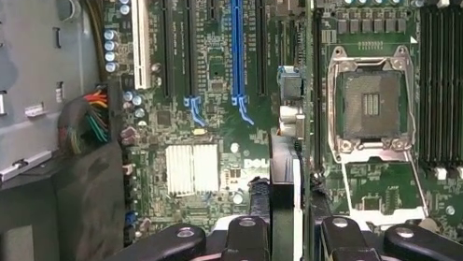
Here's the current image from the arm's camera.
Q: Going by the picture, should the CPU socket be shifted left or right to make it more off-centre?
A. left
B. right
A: B
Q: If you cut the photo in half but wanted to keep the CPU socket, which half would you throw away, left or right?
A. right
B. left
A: B
